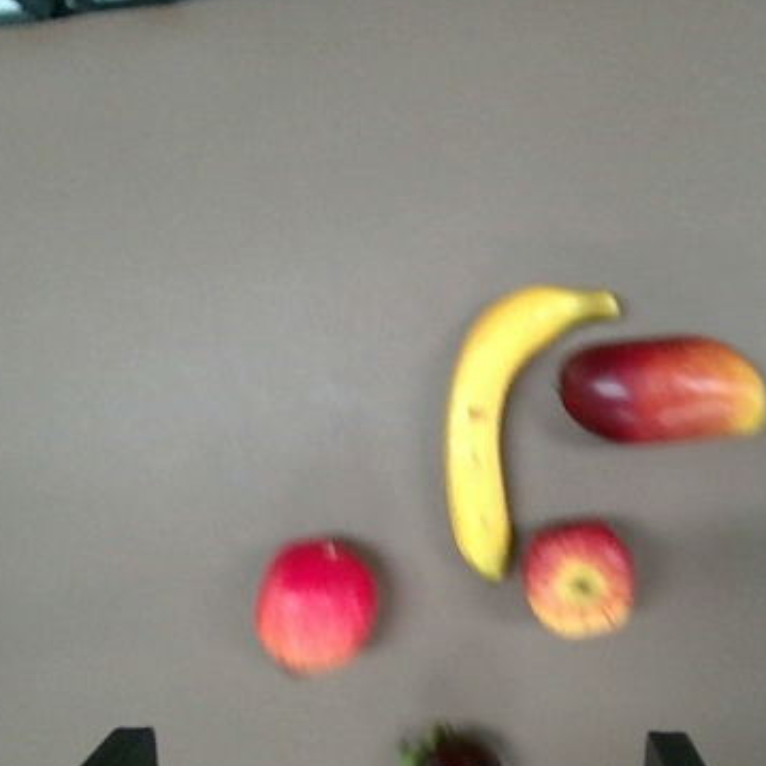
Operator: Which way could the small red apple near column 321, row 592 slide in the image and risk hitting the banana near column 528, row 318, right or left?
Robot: Right.
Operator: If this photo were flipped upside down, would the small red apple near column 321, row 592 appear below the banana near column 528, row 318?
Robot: No.
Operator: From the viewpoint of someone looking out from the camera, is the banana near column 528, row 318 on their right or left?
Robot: Right.
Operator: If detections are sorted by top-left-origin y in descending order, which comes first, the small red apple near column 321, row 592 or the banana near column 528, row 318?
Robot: The small red apple.
